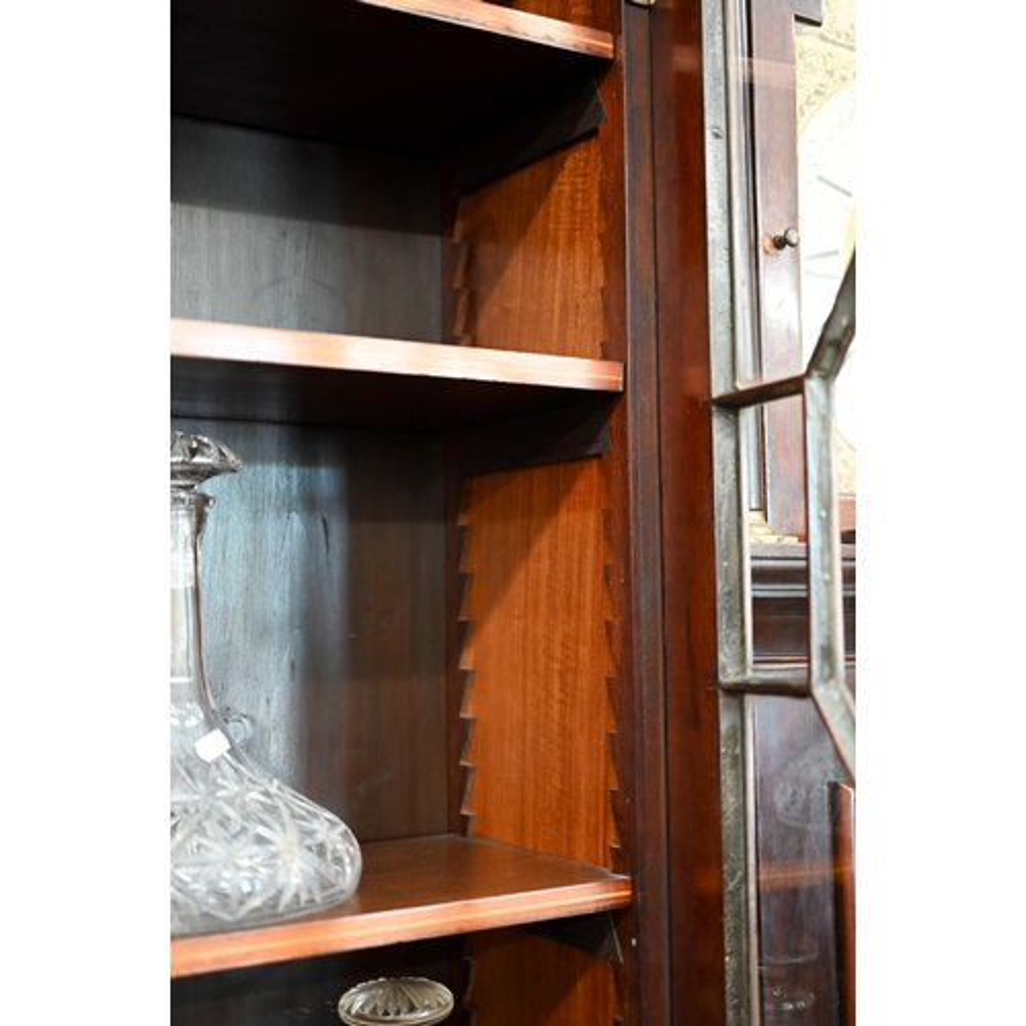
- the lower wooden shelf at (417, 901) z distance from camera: 117.6 centimetres
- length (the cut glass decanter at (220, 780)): 27.5 centimetres
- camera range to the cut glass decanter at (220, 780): 117.3 centimetres
